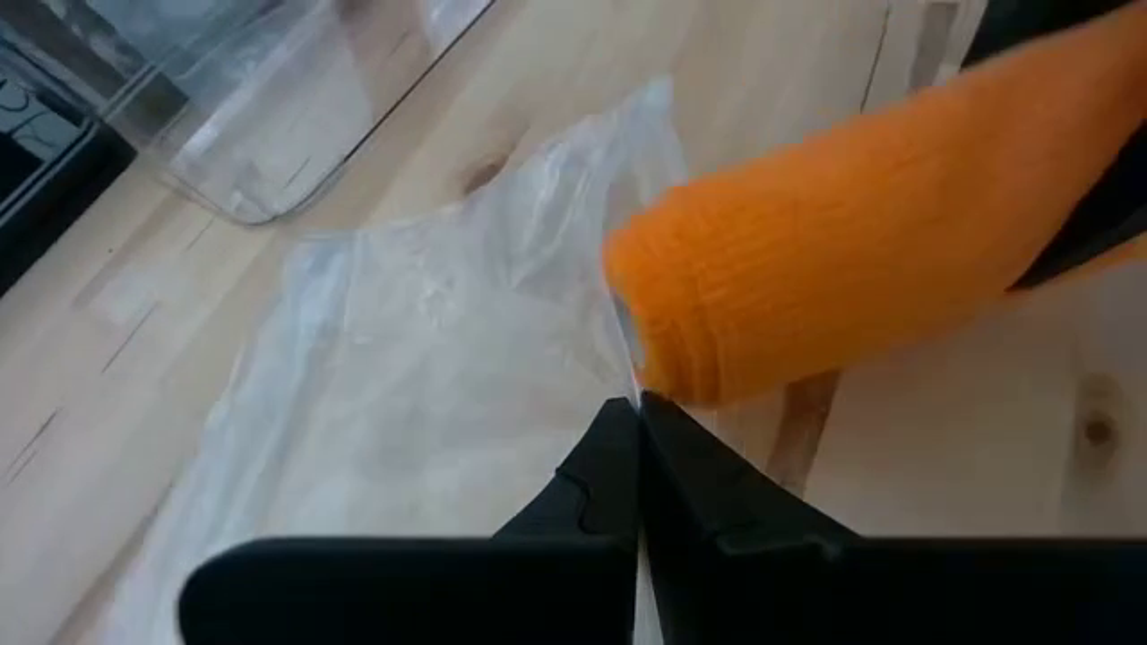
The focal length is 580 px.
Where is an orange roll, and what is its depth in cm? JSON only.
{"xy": [834, 249], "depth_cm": 10.1}
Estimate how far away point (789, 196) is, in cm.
10.4
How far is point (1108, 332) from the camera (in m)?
0.14
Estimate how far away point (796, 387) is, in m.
0.15
